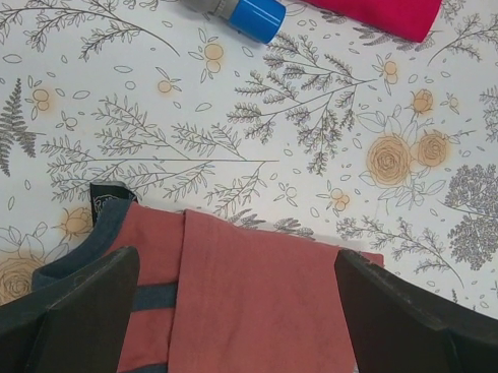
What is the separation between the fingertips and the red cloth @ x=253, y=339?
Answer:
~0.143 m
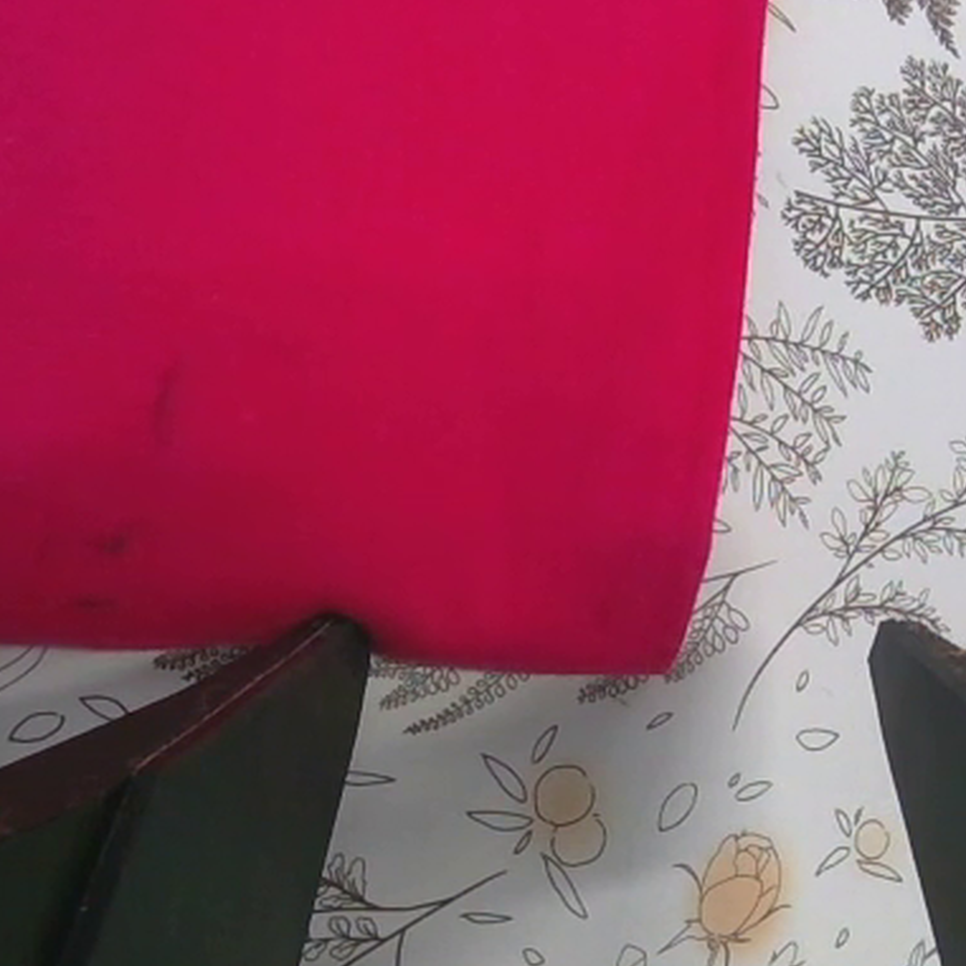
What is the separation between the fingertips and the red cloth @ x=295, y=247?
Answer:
~0.073 m
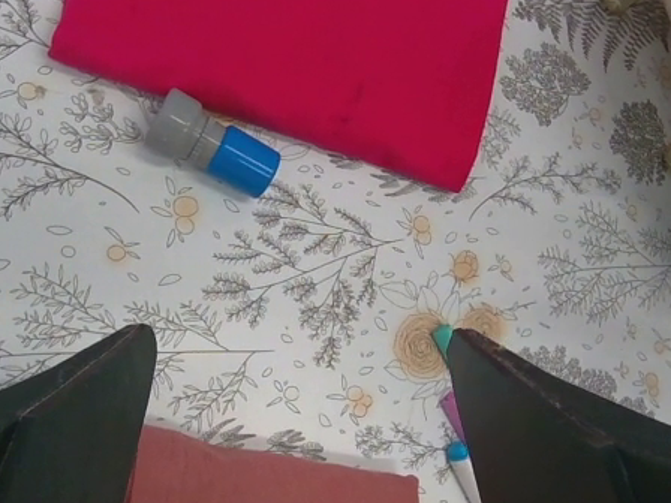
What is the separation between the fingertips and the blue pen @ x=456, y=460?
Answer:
~0.230 m
